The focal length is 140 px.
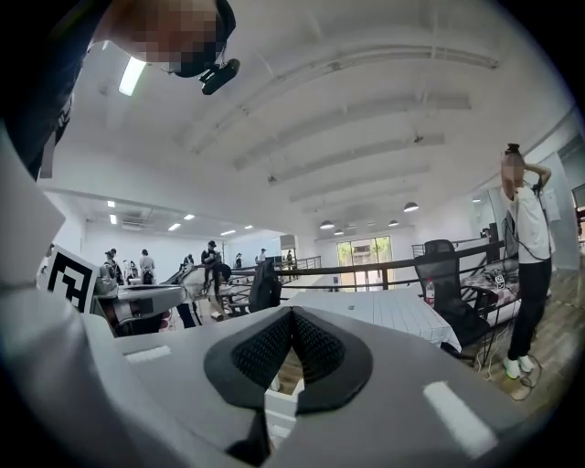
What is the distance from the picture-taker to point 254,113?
166.5 cm

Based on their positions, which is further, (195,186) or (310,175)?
(310,175)

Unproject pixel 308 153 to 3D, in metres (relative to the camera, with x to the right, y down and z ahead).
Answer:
(0.386, -2.027, 3.032)

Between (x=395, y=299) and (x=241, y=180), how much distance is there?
12.296 feet

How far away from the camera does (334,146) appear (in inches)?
112.76

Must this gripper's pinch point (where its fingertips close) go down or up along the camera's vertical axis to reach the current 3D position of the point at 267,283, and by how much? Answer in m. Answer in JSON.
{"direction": "down", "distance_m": 0.503}

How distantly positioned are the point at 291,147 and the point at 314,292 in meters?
2.945

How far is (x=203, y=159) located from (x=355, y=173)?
13.421 ft

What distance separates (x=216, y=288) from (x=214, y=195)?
203.5cm

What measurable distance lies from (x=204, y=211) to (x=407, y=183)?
20.096 ft

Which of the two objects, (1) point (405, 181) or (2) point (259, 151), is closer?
(2) point (259, 151)

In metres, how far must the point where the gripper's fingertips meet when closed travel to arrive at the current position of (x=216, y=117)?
2.616

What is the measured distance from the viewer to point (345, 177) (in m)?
4.099

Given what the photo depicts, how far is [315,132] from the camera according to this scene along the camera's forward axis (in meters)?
2.268

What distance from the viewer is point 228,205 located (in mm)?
2919

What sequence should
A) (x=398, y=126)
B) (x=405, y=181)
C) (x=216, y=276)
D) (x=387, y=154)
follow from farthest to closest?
(x=405, y=181), (x=387, y=154), (x=398, y=126), (x=216, y=276)

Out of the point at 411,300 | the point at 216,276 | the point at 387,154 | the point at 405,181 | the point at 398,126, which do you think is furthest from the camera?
the point at 405,181

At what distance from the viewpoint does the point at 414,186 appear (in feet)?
12.925

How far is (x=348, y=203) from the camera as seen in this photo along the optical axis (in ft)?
17.079

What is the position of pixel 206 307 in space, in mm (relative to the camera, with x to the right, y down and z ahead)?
(-1988, 1632, 2670)

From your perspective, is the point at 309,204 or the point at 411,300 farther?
the point at 309,204

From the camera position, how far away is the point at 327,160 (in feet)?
11.027

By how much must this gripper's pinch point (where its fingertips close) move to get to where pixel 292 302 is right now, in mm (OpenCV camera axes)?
(11, 563, 1121)

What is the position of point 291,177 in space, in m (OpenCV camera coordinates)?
(-0.041, -1.696, 3.785)

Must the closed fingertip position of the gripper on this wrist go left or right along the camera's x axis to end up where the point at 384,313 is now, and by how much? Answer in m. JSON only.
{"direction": "right", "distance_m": 0.591}

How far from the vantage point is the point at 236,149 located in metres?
2.528

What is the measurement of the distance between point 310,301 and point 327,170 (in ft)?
11.960
